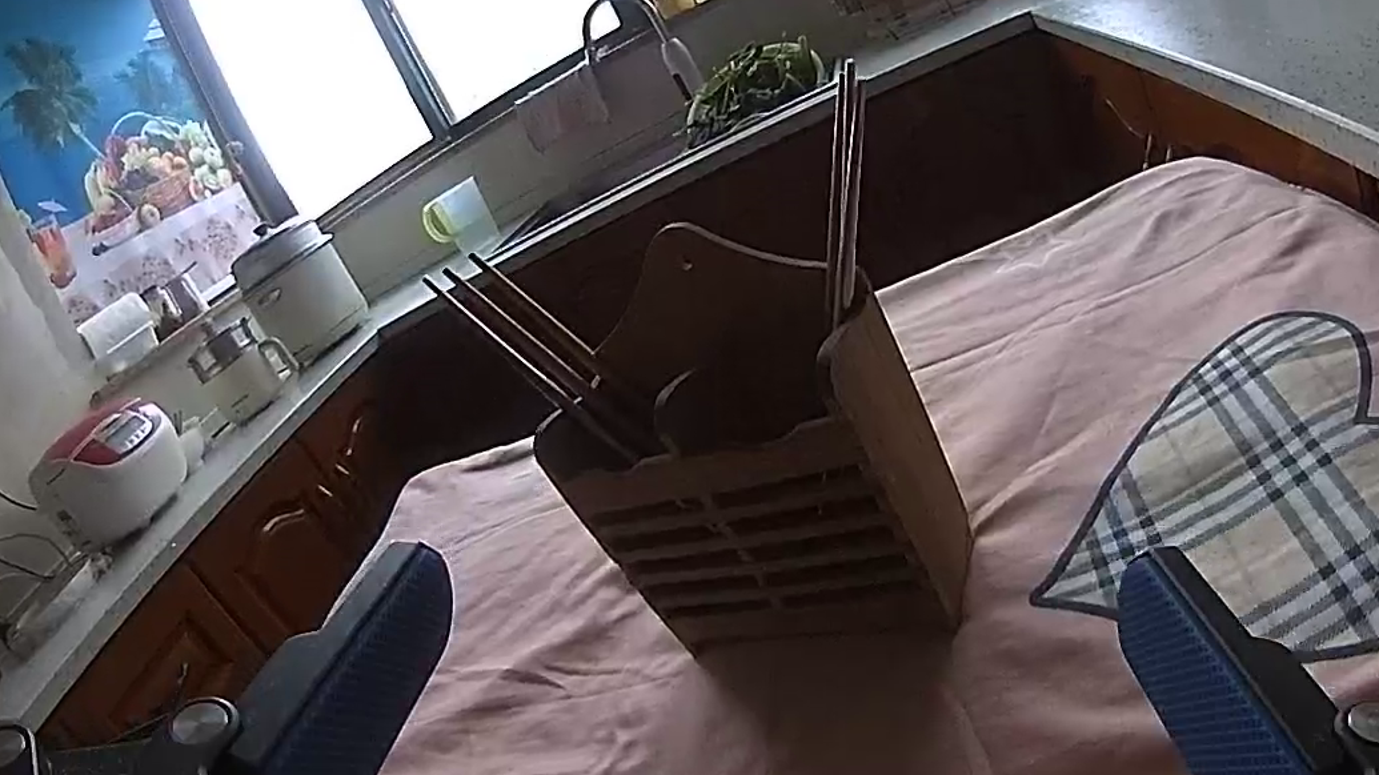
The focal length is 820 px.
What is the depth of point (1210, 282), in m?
0.433
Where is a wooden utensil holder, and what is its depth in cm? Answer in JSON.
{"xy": [837, 519], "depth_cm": 31.1}
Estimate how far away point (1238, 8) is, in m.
0.728
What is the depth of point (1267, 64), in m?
0.554
